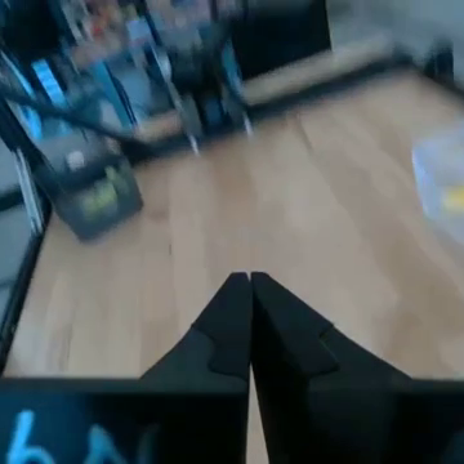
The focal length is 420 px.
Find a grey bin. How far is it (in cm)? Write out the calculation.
Location: (93, 192)
Endpoints: (55, 211), (129, 165)
Size in pixels = sqrt((129 - 55)^2 + (211 - 165)^2) = 87 px
Physical size: about 13.4 cm
Depth = focal length * physical size / size in pixels = 420 * 13.4 / 87 = 64.7 cm
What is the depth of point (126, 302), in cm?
54.1
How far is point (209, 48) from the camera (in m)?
0.74
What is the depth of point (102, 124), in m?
0.82
